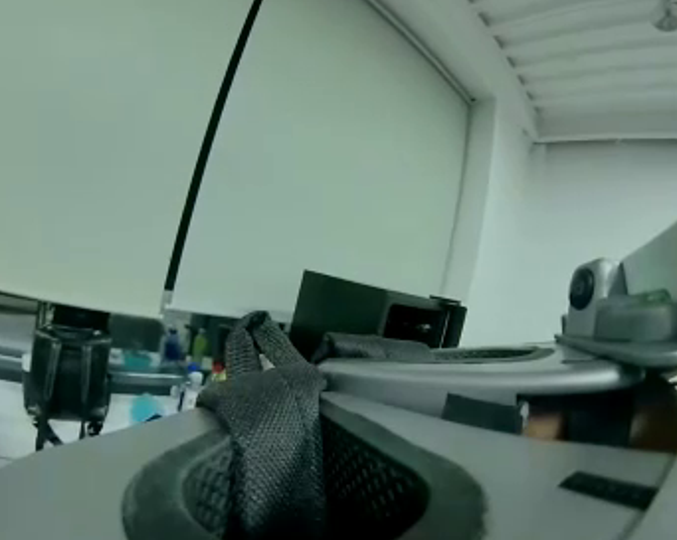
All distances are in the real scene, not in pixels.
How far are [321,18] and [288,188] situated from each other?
2.682 ft

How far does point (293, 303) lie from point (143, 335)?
33.74 inches

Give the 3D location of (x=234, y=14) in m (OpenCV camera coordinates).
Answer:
(-0.357, -0.946, 0.835)

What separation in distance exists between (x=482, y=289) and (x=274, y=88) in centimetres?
180.7

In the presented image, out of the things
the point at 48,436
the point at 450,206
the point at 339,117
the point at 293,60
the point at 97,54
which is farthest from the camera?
the point at 450,206

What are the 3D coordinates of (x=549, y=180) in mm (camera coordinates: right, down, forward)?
(1980, -782, 2473)

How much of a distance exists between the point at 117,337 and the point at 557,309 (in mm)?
3195

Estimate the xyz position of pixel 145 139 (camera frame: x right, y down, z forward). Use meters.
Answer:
(-0.589, -0.402, 0.752)

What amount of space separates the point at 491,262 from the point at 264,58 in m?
1.932

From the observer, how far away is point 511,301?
255.4 cm

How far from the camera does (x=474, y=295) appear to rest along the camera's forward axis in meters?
1.948

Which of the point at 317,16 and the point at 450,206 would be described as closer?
the point at 317,16

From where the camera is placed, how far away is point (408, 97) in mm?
1522

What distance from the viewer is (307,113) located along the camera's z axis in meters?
1.120

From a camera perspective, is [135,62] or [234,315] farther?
[234,315]

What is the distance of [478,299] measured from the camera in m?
2.002

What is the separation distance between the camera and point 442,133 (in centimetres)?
178.1

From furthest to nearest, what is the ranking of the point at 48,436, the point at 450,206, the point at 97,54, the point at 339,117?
the point at 450,206, the point at 339,117, the point at 97,54, the point at 48,436

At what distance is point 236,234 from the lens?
3.338 feet

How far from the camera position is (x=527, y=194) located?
8.237ft

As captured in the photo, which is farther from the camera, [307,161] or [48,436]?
[307,161]

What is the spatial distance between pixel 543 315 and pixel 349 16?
8.760 ft

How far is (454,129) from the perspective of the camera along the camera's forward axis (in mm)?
1873
